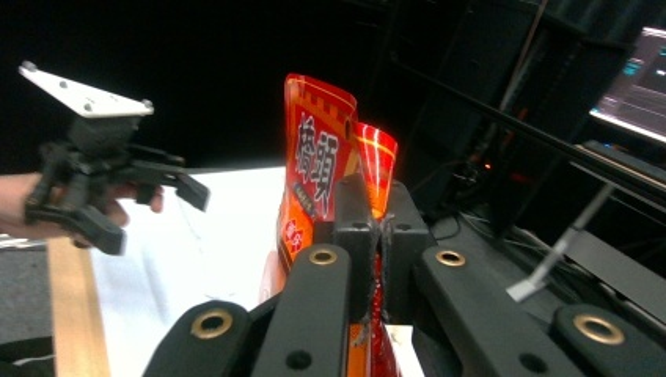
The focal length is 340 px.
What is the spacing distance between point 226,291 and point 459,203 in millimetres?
1862

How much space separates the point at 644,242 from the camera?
1.529 meters

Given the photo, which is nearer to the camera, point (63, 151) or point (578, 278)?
point (63, 151)

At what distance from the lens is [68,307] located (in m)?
0.401

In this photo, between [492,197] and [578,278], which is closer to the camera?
[578,278]

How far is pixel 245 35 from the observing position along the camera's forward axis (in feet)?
4.055

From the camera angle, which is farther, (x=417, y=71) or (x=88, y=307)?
(x=417, y=71)

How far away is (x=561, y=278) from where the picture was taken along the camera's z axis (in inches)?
72.74

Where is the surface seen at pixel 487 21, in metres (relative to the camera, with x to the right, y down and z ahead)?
(0.680, -0.730, 1.484)

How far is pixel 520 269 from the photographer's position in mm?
1815

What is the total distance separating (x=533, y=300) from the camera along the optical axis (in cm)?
163.0

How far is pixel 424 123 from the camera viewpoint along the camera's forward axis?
169.7 centimetres

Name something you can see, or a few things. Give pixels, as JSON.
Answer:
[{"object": "bag", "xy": [319, 165]}]

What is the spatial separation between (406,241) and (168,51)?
127.4cm

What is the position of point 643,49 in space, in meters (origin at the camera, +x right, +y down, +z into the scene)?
(1.158, -0.516, 1.267)

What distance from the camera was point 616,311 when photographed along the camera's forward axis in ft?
5.639

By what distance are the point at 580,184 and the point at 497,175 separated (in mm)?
438

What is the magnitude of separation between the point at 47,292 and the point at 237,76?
96.1 centimetres
